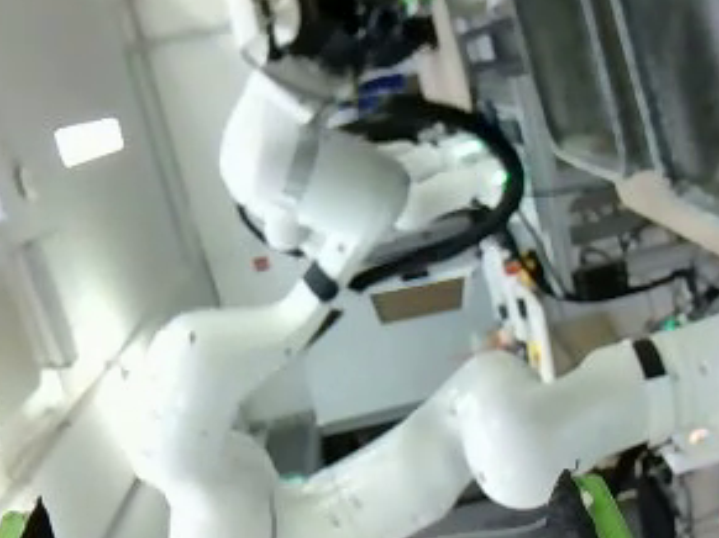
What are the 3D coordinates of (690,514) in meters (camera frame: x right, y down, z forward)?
(1.259, 0.916, 3.179)

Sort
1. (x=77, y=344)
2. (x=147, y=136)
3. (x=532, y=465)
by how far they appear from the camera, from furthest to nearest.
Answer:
(x=147, y=136) > (x=77, y=344) > (x=532, y=465)

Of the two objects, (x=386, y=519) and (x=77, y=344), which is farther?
(x=77, y=344)

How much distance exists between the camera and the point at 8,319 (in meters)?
3.16

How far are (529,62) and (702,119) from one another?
36.0 cm

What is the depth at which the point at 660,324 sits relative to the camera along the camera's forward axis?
2.62m

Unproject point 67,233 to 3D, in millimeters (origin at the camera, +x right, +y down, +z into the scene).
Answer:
(-1309, -163, 3931)

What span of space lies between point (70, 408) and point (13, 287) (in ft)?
1.82

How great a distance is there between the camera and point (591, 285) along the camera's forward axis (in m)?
2.34

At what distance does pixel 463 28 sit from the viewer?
7.570 feet

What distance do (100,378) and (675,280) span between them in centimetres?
251.9

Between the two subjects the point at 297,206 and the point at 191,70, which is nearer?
the point at 297,206

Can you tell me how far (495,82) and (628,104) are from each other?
5.816 ft

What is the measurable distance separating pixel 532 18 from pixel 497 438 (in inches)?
17.46

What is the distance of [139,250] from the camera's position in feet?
15.94

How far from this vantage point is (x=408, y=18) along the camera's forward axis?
2.250ft

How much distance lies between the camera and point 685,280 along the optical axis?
2.49 metres

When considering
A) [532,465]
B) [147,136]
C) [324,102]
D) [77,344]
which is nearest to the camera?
[324,102]

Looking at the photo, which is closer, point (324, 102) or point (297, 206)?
point (324, 102)

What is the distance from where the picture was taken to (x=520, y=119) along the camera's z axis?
2.30m

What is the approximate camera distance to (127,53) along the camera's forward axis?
18.472 feet

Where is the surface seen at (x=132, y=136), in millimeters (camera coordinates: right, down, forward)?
(-1364, -802, 5308)

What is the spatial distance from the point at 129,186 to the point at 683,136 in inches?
184.59
